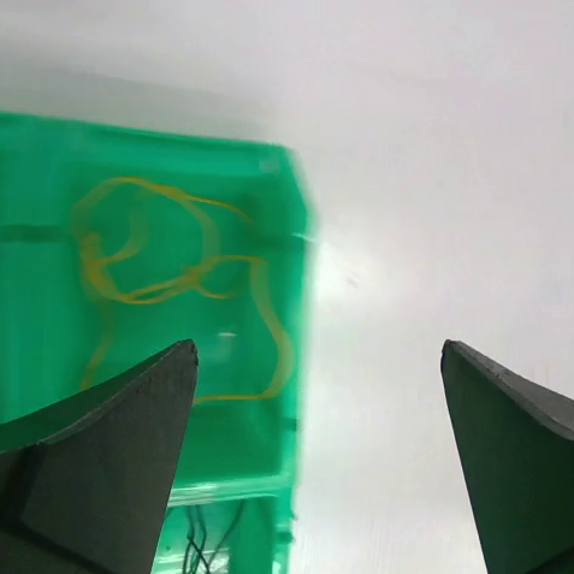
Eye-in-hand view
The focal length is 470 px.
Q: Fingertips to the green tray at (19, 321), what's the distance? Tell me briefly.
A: Right now, the green tray at (19, 321) is 0.129 metres from the gripper tips.
